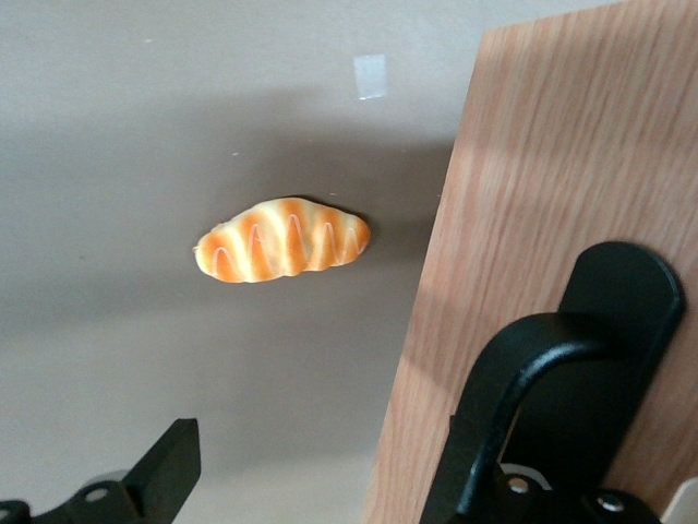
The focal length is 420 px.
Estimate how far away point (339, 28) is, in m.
0.31
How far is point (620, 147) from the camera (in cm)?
11.0
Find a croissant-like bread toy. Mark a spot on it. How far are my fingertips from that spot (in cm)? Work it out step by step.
Where the fingertips would meet: pixel (320, 404), depth ≈ 16.3 cm
Croissant-like bread toy: pixel (285, 237), depth ≈ 31.2 cm
Forward = object depth - fingertip depth = 31.2 - 16.3 = 14.9 cm
Right of the fingertips ≈ -3.7 cm
Down from the fingertips ≈ -7.5 cm
Distance = √(forward² + right² + down²) = √(14.9² + (-3.7)² + (-7.5)²) = 17.1 cm
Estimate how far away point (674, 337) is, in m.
0.10
